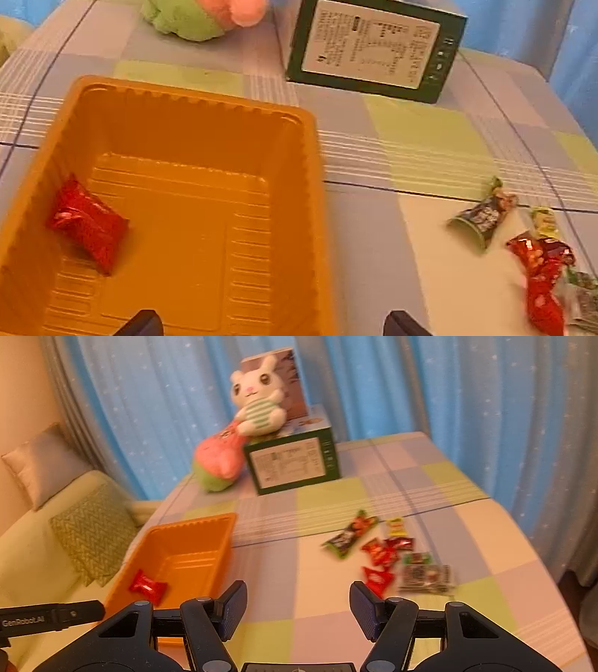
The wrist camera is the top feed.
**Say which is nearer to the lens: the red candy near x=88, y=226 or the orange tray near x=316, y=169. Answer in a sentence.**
Of the orange tray near x=316, y=169 and the red candy near x=88, y=226, the one nearer the lens is the red candy.

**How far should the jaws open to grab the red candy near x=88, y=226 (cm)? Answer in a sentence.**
The width across the red candy near x=88, y=226 works out to 3.8 cm.

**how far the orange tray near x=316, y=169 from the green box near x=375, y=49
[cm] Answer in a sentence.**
A straight line from the orange tray near x=316, y=169 to the green box near x=375, y=49 would be 26.0 cm long.

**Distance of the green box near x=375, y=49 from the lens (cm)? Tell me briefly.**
The green box near x=375, y=49 sits 60.4 cm from the camera.

